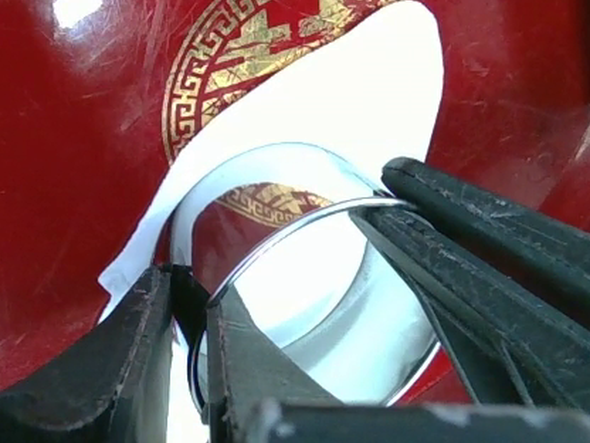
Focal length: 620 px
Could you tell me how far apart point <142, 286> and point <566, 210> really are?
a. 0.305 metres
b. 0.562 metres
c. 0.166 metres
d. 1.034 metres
c
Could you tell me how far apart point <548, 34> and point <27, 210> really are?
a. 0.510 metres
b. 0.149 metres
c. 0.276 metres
b
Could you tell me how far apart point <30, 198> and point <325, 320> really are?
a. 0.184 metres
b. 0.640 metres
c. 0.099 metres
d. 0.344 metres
c
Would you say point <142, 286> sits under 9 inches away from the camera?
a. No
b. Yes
b
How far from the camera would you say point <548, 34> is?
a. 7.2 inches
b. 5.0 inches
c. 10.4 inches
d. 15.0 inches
a
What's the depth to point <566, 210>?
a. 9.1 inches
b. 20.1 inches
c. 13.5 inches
a
